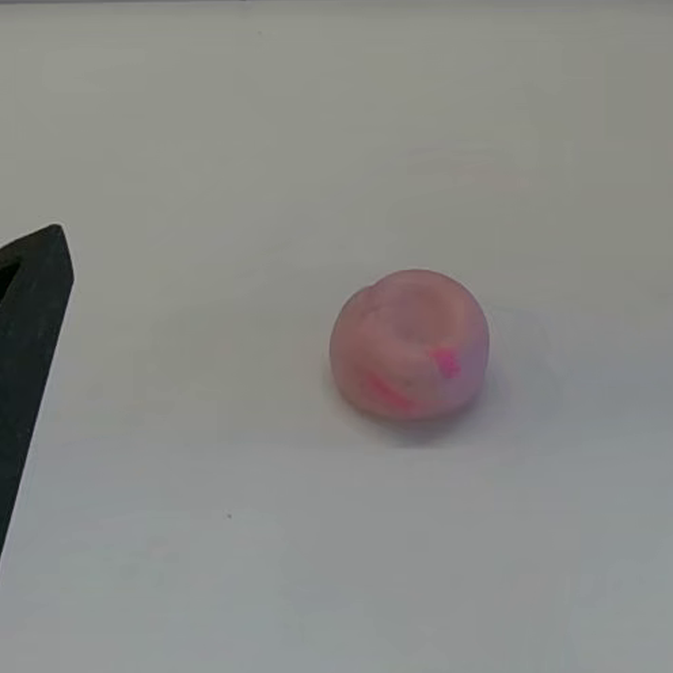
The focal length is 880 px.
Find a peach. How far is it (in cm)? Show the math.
Position in the image: (410, 342)
Opposite edges: (330, 347), (489, 347)
Size in pixels = 489 - 330 = 159 px
Physical size ≈ 6.4 cm
Depth = focal length · physical size / size in pixels = 880 · 6.4 / 159 = 35.4 cm
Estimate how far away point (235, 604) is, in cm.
30.9
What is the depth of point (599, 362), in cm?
38.9
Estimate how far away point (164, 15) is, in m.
0.703
